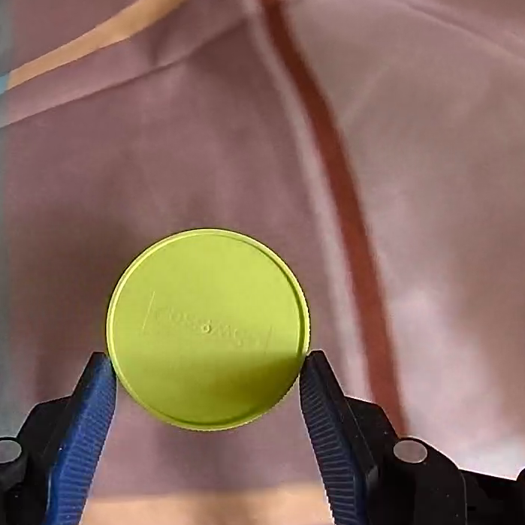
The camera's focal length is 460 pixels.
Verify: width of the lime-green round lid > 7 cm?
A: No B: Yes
A
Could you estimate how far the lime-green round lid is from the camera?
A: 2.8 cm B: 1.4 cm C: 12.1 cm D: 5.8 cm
C
